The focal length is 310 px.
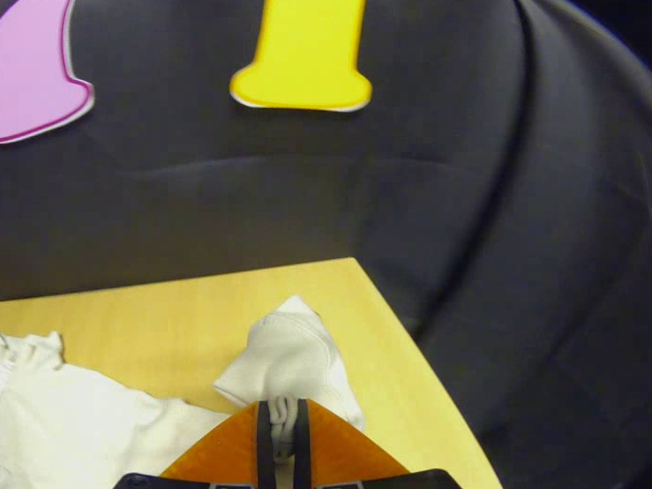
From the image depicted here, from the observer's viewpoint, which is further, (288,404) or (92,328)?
(92,328)

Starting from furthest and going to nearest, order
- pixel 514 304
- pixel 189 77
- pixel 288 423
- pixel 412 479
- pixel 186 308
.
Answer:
1. pixel 514 304
2. pixel 186 308
3. pixel 189 77
4. pixel 288 423
5. pixel 412 479

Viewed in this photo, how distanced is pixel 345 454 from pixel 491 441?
698 mm

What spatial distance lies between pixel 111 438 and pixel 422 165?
1.926ft

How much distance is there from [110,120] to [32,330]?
0.386 meters

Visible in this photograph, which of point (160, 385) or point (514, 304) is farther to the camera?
point (514, 304)

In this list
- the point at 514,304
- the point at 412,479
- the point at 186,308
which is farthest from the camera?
the point at 514,304

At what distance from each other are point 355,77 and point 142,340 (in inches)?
18.42

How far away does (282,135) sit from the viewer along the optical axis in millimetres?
347

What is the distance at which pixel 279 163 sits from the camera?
0.372 m

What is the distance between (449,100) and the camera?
1.260 ft

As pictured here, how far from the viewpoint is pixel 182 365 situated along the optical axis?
0.968 ft

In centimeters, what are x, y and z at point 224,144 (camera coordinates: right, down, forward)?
(-11.5, -13.8, 32.5)

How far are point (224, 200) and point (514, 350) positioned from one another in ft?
1.949

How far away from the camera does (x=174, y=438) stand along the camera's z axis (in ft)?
0.670

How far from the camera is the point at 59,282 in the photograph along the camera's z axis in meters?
0.343

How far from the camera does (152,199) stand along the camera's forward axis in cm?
33.2

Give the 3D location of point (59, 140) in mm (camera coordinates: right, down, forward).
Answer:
(-290, -149, 221)

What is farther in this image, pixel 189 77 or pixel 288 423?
pixel 189 77

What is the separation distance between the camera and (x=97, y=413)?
0.673 ft

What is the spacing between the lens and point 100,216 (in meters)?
0.310

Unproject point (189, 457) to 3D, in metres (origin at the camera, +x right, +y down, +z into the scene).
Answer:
(-0.042, 0.079, 0.067)

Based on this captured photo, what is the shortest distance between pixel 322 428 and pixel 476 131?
20.17 inches
